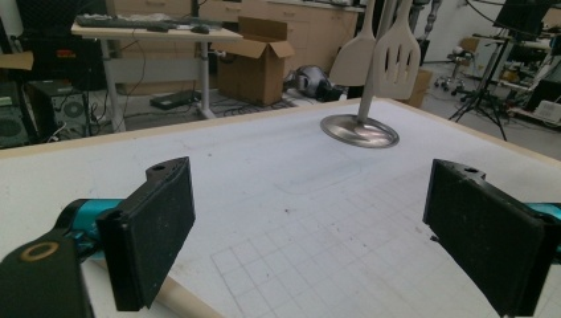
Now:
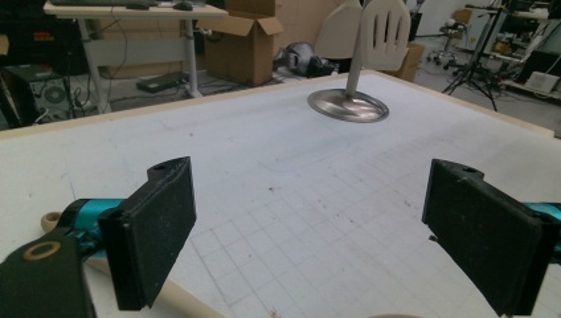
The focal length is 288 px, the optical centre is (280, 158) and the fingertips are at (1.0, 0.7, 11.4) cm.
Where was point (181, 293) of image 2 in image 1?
[205, 308]
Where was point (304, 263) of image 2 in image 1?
[320, 284]
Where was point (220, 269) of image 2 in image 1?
[239, 287]
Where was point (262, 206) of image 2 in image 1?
[279, 227]
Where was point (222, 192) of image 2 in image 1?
[240, 212]
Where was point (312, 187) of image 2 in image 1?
[326, 210]
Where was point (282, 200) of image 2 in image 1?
[297, 222]
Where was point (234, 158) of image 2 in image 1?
[251, 179]
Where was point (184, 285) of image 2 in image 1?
[207, 301]
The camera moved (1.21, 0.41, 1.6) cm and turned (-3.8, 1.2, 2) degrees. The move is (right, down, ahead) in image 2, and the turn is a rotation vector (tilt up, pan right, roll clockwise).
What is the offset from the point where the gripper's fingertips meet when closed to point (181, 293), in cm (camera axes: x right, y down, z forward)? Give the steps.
In image 1: (205, 308)
Lens distortion: small
Without the rotation = (205, 308) rotated by (3.8, -1.2, -2) degrees = (206, 288)
Disparity in x = 206 - 181 = 25 px
Pixels from centre = 206 - 280 = -74 px
Depth = (focal length * move right - pixels from centre * move ahead) / disparity = (288 * 1.21 - (-74) * 1.6) / 25 = (348.48 - (-118.4)) / 25 = 466.88 / 25 = 18.7 cm
Right of the camera = (x - centre x) * depth / focal length = (181 - 280) * 18.7 / 288 = -6.4 cm
Down from the camera = (y - centre y) * depth / focal length = (293 - 158) * 18.7 / 288 = 8.8 cm
Offset = (right, down, depth) - fingertips = (-6.4, 8.8, 18.7) - (1.0, 0.7, 11.4) = (-7.4, 8.1, 7.3) cm
Would closing now pinch that exact spot? no
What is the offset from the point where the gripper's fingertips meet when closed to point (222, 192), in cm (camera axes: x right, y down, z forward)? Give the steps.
In image 1: (240, 212)
Lens distortion: small
Without the rotation = (240, 212) rotated by (3.8, -1.2, -2) degrees = (236, 194)
Disparity in x = 236 - 222 = 14 px
Pixels from centre = 236 - 280 = -44 px
Depth = (focal length * move right - pixels from centre * move ahead) / disparity = (288 * 1.21 - (-44) * 1.6) / 14 = (348.48 - (-70.4)) / 14 = 418.88 / 14 = 29.9 cm
Right of the camera = (x - centre x) * depth / focal length = (222 - 280) * 29.9 / 288 = -6.0 cm
Down from the camera = (y - centre y) * depth / focal length = (192 - 158) * 29.9 / 288 = 3.5 cm
Offset = (right, down, depth) - fingertips = (-6.0, 3.5, 29.9) - (1.0, 0.7, 11.4) = (-7.0, 2.8, 18.5) cm
Would closing now pinch that exact spot? no
